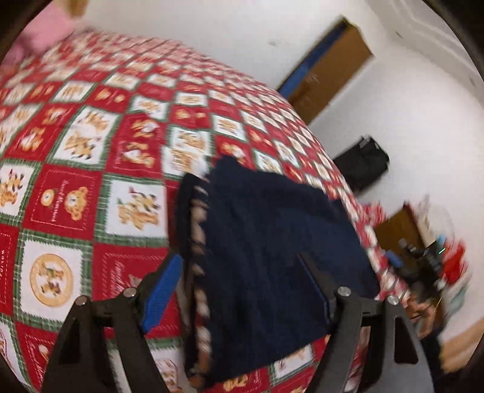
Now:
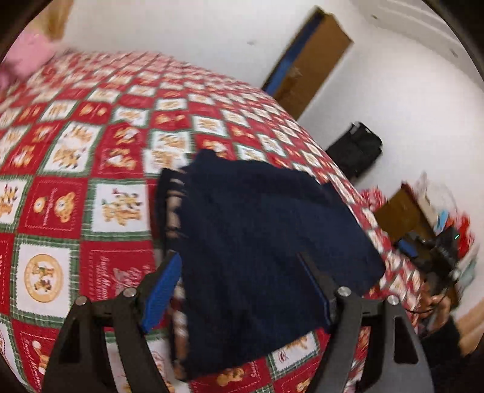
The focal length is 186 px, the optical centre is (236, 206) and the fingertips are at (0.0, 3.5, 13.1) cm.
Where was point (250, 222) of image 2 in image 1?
[265, 233]
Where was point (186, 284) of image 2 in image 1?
[209, 300]
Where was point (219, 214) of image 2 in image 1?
[238, 223]
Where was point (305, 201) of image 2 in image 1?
[315, 216]
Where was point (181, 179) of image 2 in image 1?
[205, 188]
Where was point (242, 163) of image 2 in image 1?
[262, 174]
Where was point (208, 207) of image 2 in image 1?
[228, 215]
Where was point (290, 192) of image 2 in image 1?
[303, 206]
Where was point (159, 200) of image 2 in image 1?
[181, 207]
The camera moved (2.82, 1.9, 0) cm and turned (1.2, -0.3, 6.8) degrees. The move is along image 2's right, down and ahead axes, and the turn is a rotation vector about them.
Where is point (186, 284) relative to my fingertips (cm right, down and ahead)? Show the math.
Match in image 1: (209, 300)
Lens distortion: too large to triangulate
Depth by eye ≈ 14.3 cm
Right of the camera ≈ -4.3 cm
Down from the camera ≈ 6.7 cm
Offset = (right, down, depth) − fingertips = (-4.3, 6.7, 14.3) − (0.0, 3.5, 13.1) = (-4.3, 3.2, 1.2) cm
Between the fingers? no
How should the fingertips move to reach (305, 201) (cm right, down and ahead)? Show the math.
Match in image 1: (315, 216)
Lens distortion: too large to triangulate
Depth by eye ≈ 34.2 cm
Right of the camera ≈ 13.3 cm
Down from the camera ≈ -0.9 cm
Offset = (right, down, depth) − fingertips = (13.3, -0.9, 34.2) − (0.0, 3.5, 13.1) = (13.3, -4.4, 21.1) cm
Between the fingers? no
